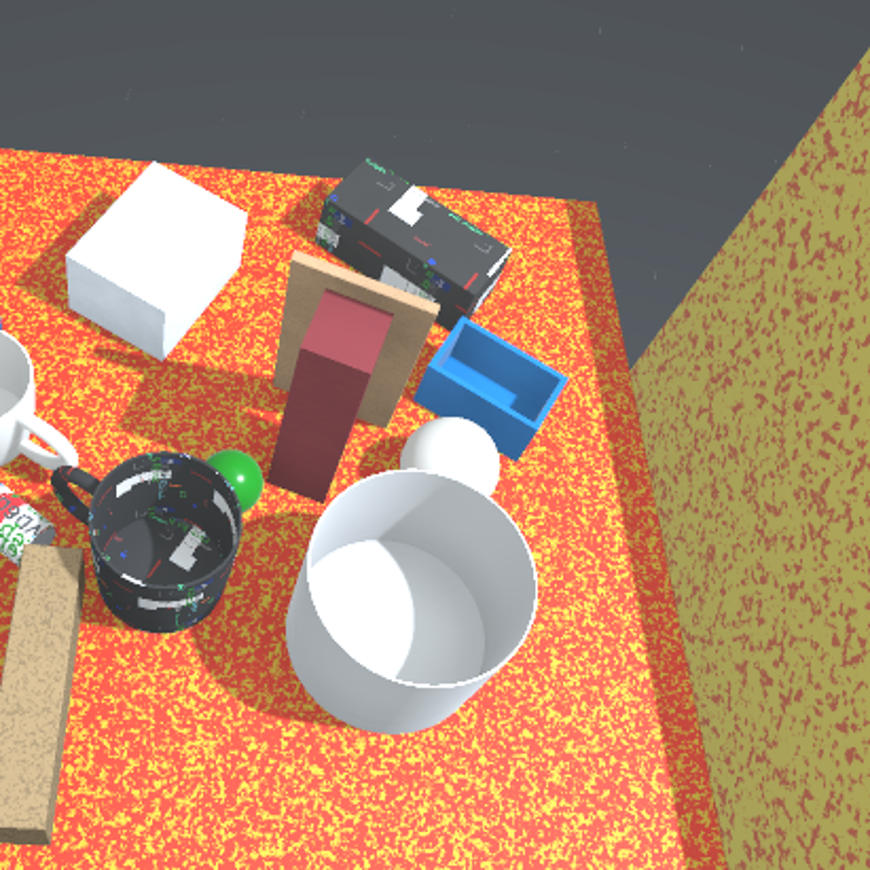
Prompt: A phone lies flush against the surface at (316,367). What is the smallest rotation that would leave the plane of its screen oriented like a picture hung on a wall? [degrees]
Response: 1

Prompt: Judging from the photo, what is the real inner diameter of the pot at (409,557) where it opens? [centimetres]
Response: 13.1

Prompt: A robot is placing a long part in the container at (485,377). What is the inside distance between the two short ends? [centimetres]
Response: 7.8

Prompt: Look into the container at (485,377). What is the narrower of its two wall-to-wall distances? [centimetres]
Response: 4.4

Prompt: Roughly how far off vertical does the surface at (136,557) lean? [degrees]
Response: 90

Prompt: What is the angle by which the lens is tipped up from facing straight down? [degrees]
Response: 34

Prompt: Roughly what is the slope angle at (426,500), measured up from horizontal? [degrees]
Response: 89

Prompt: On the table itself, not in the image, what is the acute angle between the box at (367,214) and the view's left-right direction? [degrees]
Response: 32

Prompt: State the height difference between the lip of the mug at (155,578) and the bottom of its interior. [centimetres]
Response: 7.8

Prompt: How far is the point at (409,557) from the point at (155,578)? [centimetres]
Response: 16.7

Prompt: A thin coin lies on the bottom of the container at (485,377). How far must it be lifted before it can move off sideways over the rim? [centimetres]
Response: 4.0

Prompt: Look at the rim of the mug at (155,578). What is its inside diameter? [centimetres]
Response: 8.4

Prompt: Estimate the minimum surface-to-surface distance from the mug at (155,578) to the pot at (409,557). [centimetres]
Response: 3.9

